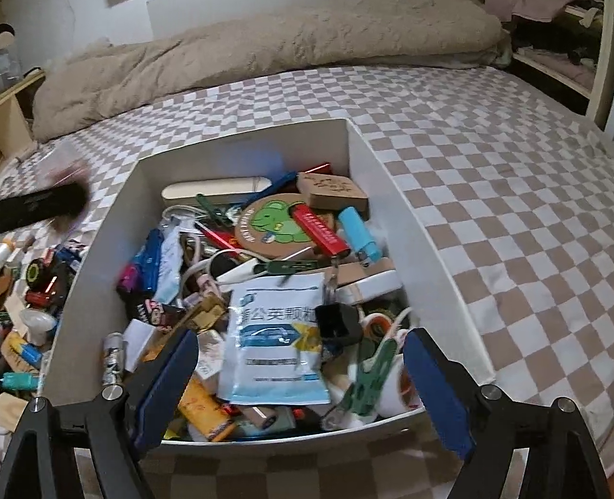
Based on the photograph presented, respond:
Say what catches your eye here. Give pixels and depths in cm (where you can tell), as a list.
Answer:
- beige duvet (275, 41): 77.1 cm
- closet (549, 17)

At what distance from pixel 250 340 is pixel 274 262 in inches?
2.43

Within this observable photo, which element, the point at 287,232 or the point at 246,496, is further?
the point at 287,232

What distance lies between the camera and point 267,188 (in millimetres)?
331

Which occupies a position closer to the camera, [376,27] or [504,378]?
[504,378]

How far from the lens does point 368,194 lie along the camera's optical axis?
0.30 meters

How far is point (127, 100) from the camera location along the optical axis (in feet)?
2.70

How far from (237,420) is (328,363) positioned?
7.3 centimetres

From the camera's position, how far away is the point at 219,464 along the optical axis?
0.18 m

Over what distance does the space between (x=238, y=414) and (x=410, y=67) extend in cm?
103.9

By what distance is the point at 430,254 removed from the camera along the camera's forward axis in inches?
6.85

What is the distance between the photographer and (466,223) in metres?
0.34

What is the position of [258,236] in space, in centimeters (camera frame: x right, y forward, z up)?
(-4.6, 27.9, 1.3)

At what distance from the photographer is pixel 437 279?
0.17m

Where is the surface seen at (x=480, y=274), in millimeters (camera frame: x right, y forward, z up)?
(187, 281, -27)

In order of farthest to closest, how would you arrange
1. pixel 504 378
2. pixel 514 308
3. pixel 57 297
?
pixel 57 297, pixel 514 308, pixel 504 378

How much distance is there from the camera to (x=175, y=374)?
3.47 inches

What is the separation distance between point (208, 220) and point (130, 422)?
261 mm
